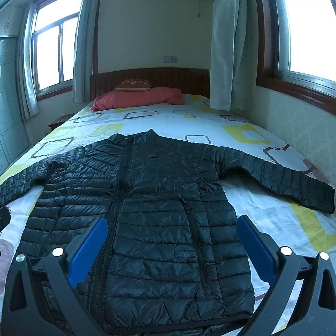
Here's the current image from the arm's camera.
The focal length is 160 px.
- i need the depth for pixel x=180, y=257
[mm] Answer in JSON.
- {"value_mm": 219}
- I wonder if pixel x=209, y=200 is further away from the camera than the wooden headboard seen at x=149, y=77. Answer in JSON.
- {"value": false}
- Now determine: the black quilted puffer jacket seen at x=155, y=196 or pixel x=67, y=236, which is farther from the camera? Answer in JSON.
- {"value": "black quilted puffer jacket seen at x=155, y=196"}
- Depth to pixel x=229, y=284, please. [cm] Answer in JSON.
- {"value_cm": 17.6}
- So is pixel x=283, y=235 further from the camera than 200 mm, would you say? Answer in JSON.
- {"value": true}
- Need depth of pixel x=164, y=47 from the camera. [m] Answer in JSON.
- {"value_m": 1.519}
